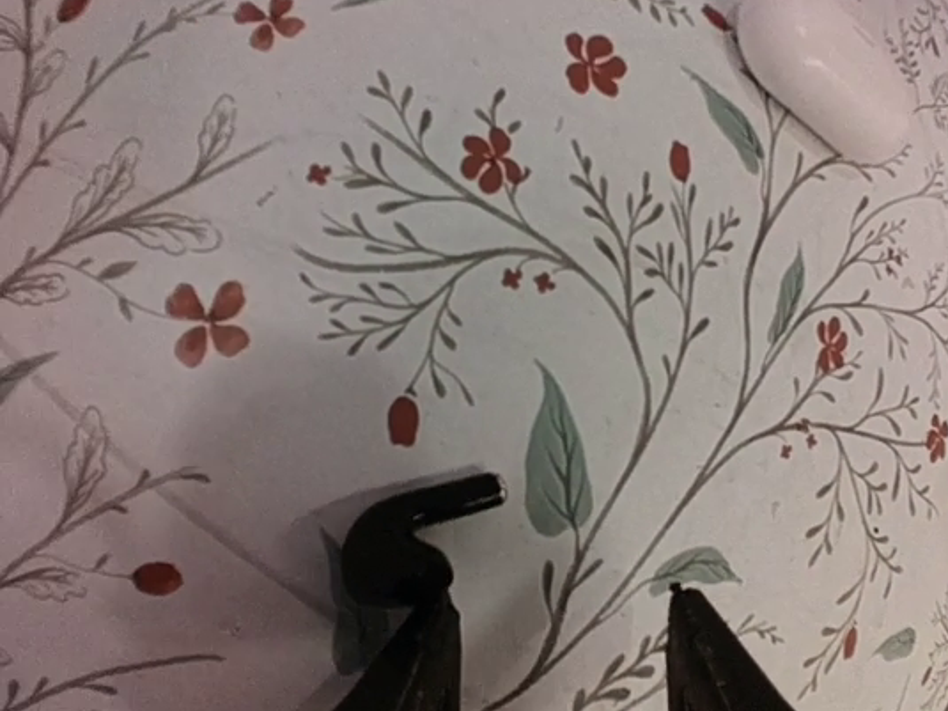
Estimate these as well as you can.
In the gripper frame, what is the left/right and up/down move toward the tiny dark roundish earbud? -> left by 2.9 cm, then up by 0.8 cm
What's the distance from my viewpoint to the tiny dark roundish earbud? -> 9.2 cm
